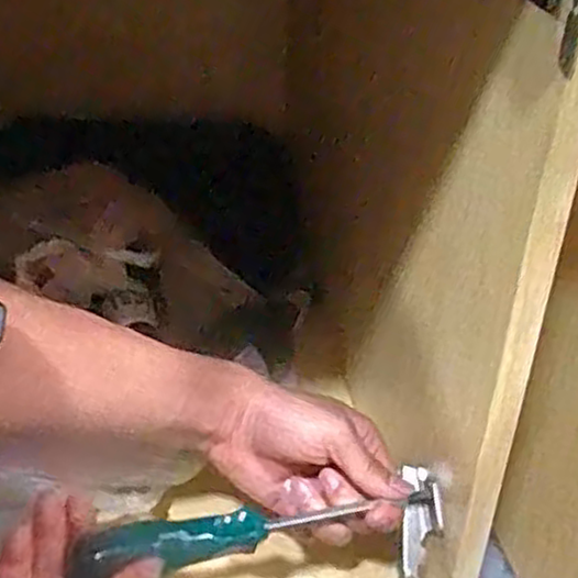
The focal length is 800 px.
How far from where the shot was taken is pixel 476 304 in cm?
39.3

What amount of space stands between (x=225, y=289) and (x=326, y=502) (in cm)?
28.2

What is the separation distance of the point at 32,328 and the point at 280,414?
145 mm

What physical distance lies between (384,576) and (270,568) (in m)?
0.073

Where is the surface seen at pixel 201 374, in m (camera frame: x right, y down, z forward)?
(-0.049, 0.048, 0.470)

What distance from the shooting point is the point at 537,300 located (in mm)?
372

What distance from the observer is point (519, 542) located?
0.639 metres

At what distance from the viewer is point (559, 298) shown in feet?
1.854

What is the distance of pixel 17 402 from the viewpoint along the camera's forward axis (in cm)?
41.9

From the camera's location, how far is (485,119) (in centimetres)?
37.3

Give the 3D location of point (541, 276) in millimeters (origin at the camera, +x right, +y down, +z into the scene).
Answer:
(115, -6, 358)

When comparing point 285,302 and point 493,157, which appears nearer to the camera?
point 493,157

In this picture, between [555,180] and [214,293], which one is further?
[214,293]

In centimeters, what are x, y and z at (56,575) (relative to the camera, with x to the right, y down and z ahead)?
(-11.3, 13.9, 41.5)

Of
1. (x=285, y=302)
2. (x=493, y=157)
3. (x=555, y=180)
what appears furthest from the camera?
(x=285, y=302)

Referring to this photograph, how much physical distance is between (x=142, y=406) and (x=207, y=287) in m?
0.271

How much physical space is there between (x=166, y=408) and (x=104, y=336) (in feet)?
0.173

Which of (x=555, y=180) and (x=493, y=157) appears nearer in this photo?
(x=555, y=180)

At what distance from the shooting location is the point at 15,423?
16.78 inches

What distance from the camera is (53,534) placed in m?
0.413

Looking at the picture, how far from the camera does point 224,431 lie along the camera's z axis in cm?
47.2

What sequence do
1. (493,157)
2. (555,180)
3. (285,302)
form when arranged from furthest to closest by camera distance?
(285,302), (493,157), (555,180)

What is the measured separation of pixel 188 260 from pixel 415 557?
333 mm
